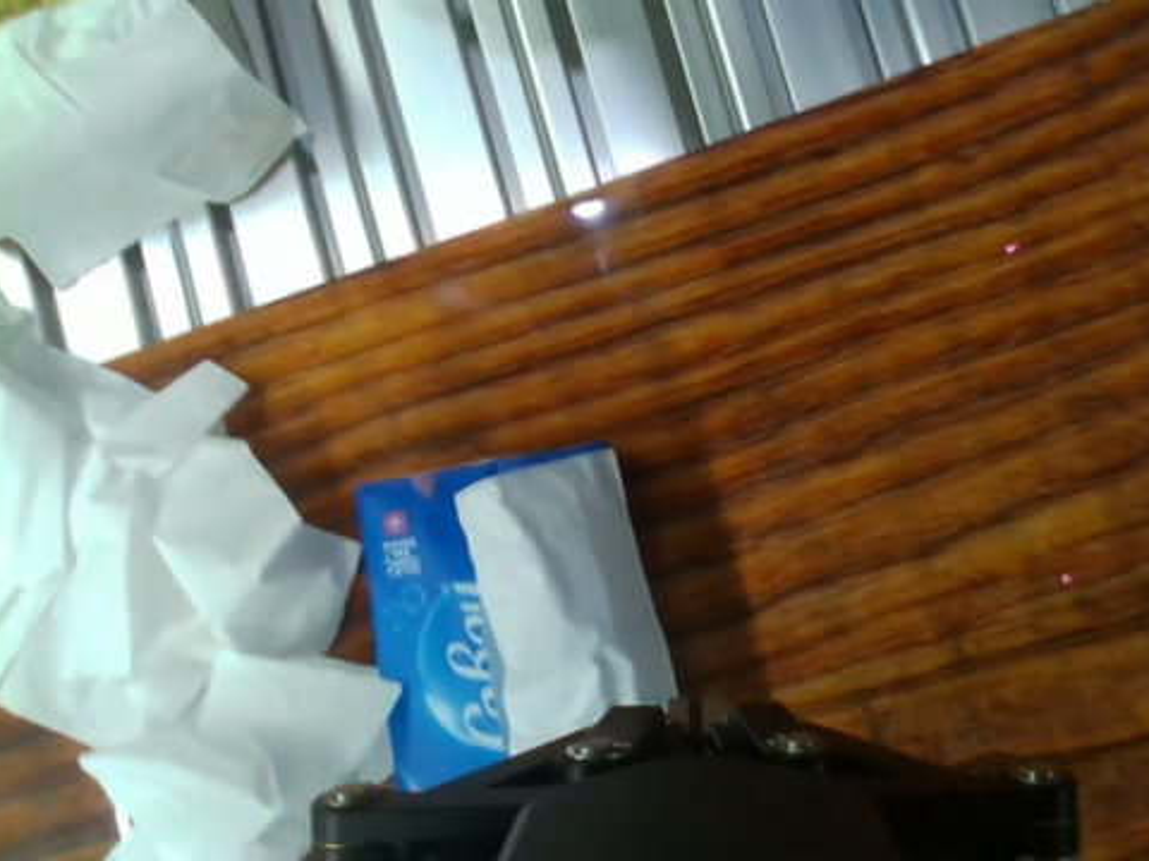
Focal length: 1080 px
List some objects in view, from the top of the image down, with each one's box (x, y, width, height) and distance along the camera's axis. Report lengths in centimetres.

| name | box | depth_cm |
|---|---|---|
| blue tissue packet | [357, 442, 249, 350] | 38.8 |
| crumpled white tissue | [455, 447, 222, 309] | 37.1 |

